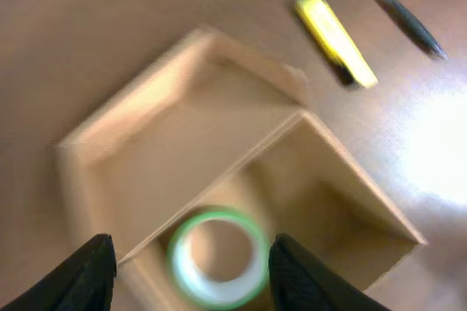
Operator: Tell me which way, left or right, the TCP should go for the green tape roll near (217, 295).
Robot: Right
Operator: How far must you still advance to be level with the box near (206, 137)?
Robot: 17.8 centimeters
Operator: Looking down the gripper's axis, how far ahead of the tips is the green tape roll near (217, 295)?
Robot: 14.2 centimeters
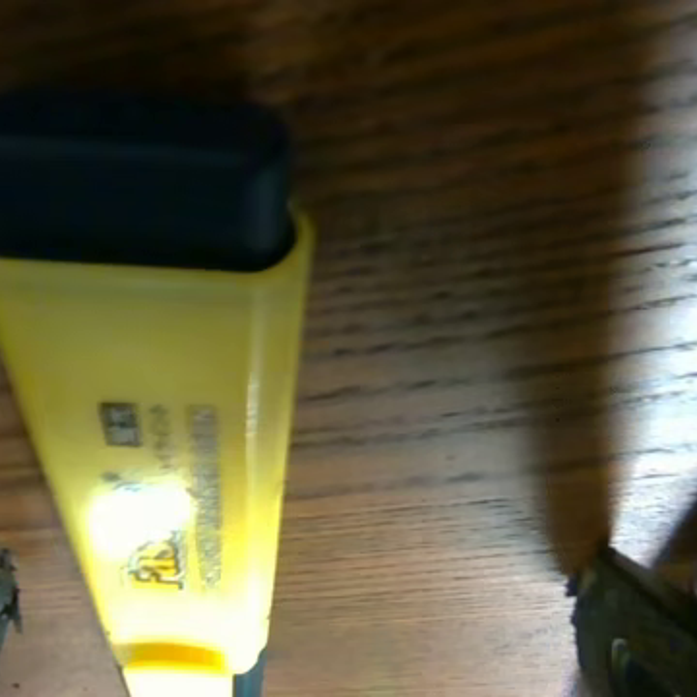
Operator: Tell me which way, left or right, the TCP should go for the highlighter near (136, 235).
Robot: Left
